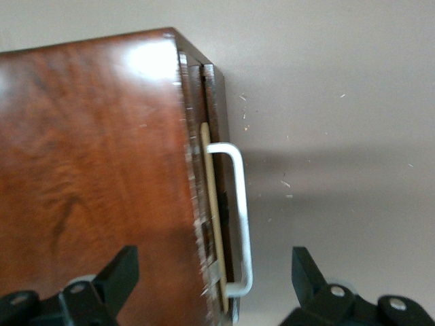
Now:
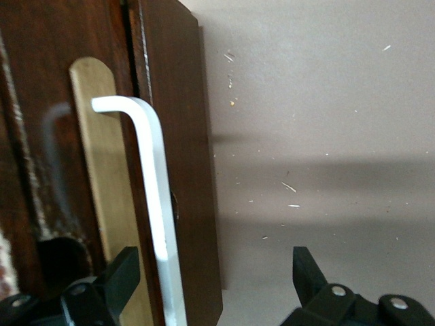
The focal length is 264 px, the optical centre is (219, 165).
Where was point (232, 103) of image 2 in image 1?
[246, 129]
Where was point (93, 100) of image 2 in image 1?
[208, 146]
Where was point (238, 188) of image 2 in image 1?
[250, 187]
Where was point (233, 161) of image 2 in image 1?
[246, 168]
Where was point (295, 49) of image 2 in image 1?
[287, 94]
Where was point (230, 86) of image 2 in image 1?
[244, 117]
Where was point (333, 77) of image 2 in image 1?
[311, 112]
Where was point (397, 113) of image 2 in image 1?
[349, 134]
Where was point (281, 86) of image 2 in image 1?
[279, 117]
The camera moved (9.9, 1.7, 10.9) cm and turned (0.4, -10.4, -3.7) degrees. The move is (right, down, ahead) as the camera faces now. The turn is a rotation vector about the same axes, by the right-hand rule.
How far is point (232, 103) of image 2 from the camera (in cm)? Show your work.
In image 1: (246, 129)
Lens distortion: small
Without the rotation = (246, 129) rotated by (-0.4, 10.4, 3.7) degrees = (298, 133)
Disparity in x = 298 - 232 = 66 px
Pixels from centre = 298 - 219 = 79 px
Depth = (focal length * move right - pixels from centre * move ahead) / disparity = (264 * 9.9 - 79 * 10.9) / 66 = (2613.6 - 861.1) / 66 = 1752.5 / 66 = 26.6 cm
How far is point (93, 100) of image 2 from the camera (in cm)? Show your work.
In image 1: (208, 146)
Lens distortion: small
Without the rotation = (208, 146) rotated by (-0.4, 10.4, 3.7) degrees = (257, 149)
Disparity in x = 257 - 93 = 164 px
Pixels from centre = 257 - 219 = 38 px
Depth = (focal length * move right - pixels from centre * move ahead) / disparity = (264 * 9.9 - 38 * 10.9) / 164 = (2613.6 - 414.2) / 164 = 2199.4 / 164 = 13.4 cm
